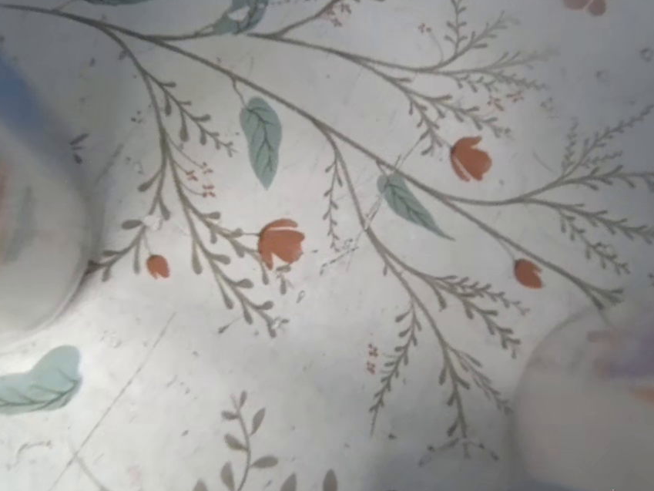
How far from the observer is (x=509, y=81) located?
14.3 cm

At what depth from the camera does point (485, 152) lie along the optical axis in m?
0.14

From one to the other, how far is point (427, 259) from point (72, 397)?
0.09 metres

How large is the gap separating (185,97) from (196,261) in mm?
42

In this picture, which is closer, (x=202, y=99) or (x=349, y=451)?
(x=349, y=451)

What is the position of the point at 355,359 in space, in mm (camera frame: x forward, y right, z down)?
(124, 7, 26)

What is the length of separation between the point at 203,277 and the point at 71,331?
0.110 feet

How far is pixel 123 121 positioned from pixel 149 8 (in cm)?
3.2

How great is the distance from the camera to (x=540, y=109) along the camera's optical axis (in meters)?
0.14

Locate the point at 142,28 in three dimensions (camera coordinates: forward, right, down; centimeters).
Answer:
(14.6, -5.0, -5.4)

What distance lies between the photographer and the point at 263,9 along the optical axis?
148 millimetres

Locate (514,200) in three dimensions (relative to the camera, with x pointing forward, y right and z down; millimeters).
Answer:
(135, 49, -10)

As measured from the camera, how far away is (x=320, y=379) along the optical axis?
122mm

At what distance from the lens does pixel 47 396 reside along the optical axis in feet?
0.40

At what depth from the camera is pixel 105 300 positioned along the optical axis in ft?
0.42

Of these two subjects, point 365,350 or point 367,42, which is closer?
point 365,350

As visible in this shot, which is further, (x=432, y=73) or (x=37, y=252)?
(x=432, y=73)

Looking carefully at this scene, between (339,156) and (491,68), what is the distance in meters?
0.05

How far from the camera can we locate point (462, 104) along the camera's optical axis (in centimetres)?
14.2

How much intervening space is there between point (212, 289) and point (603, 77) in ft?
0.39

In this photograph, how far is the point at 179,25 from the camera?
0.15 meters
